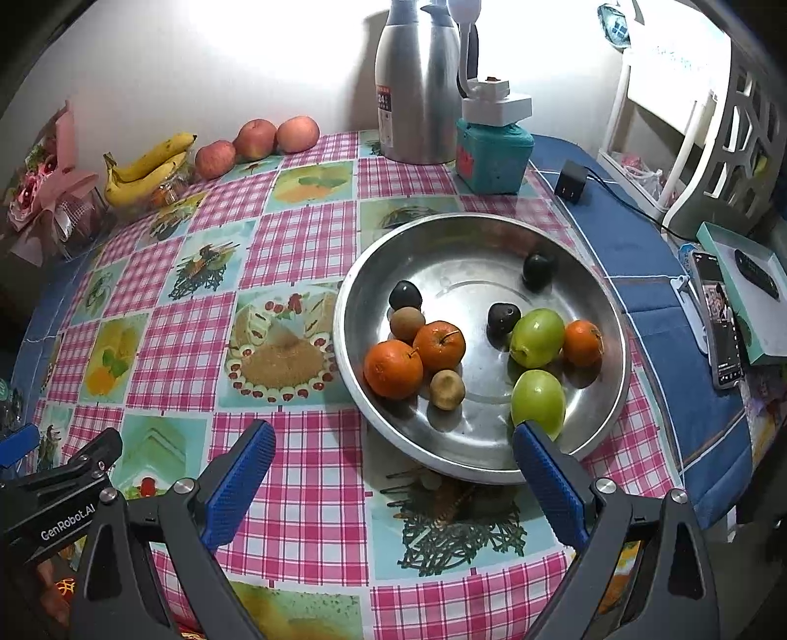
### After a horizontal flip of the picture, would the smaller orange at (x=583, y=345) sit further to the left or right than the small brown fruit at (x=446, y=387)? Format: JSON
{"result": "left"}

### If the image were flipped top to bottom before planning, on which side, left or right, would the smaller orange at (x=583, y=345) appear? Format: JSON
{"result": "right"}

